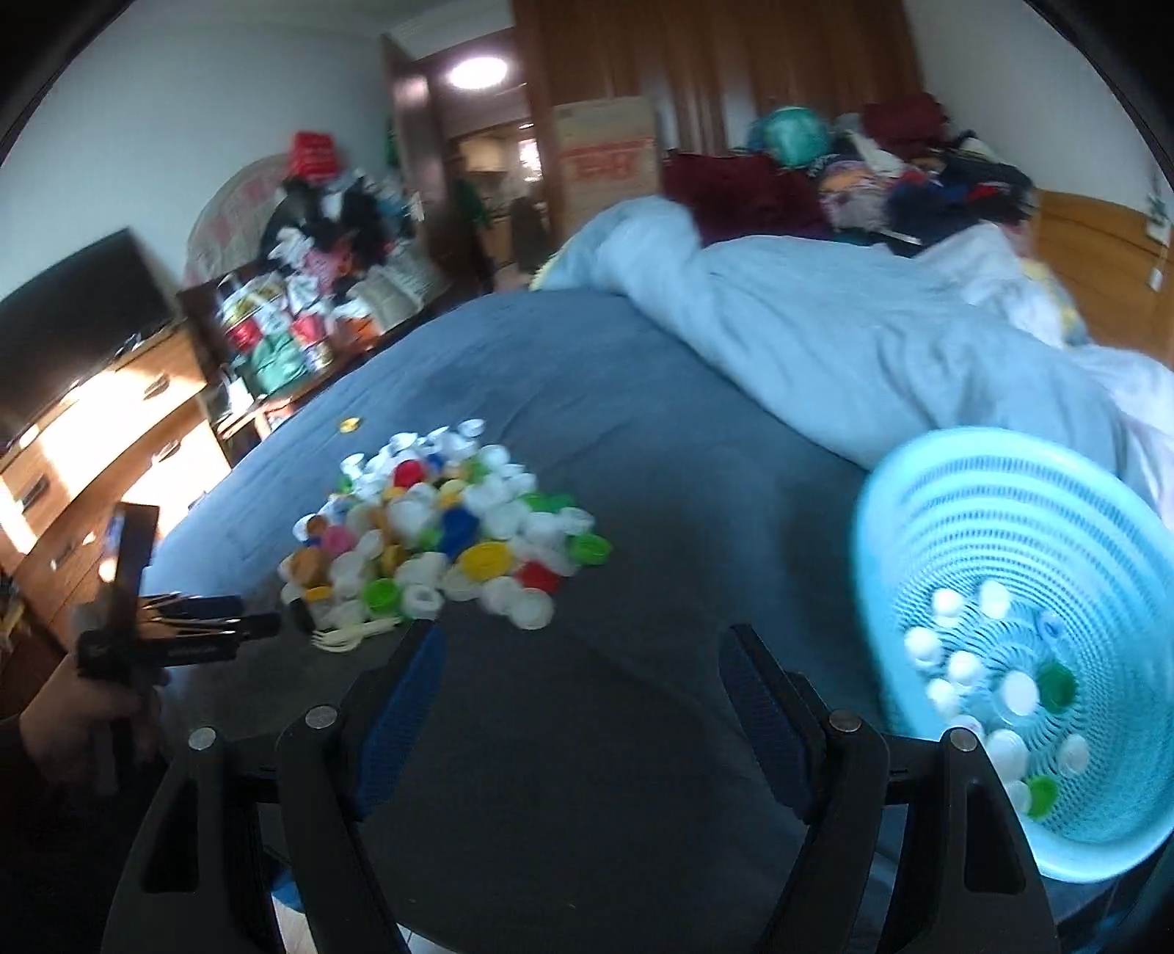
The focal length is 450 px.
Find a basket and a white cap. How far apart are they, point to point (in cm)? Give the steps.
Basket: at (963, 508), depth: about 26.5 cm
White cap: at (532, 610), depth: about 31.3 cm
Offset in the image plane: about 35.1 cm
Depth offset = 31.3 - 26.5 = 4.8 cm
Total distance = sqrt(offset in the image plane^2 + depth offset^2) = sqrt(35.1^2 + 4.8^2) = 35.4 cm
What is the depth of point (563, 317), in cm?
98.5
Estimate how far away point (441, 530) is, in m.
0.375
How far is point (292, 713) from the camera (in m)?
0.255
